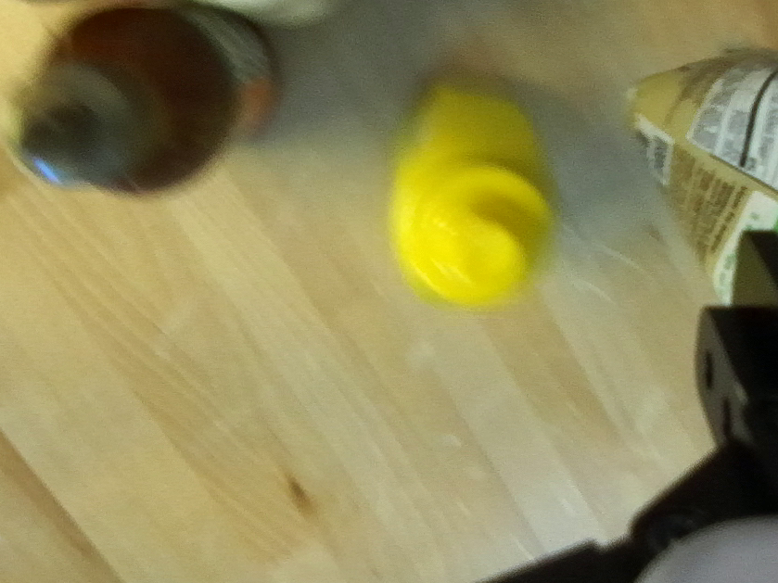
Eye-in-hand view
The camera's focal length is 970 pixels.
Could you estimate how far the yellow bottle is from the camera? 25.3 centimeters
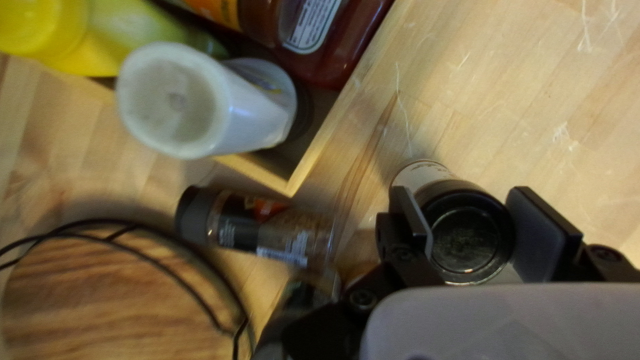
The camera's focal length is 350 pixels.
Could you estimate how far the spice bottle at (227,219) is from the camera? 24.5 centimeters
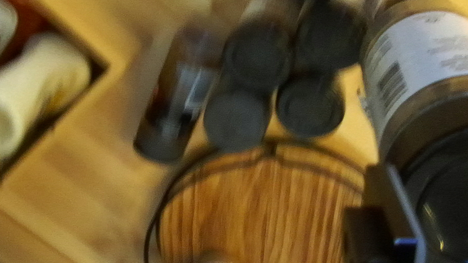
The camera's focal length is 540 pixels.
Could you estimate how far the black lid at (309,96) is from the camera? 33.7 centimeters
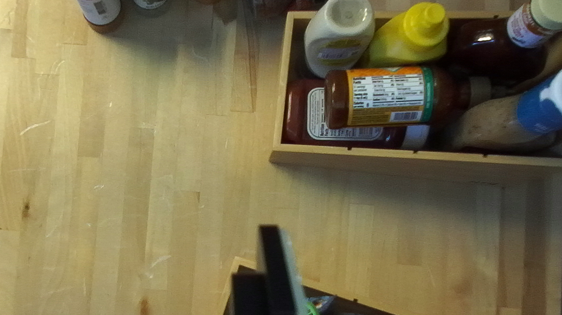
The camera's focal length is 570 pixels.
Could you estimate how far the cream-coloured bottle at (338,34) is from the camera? 50.5 centimeters
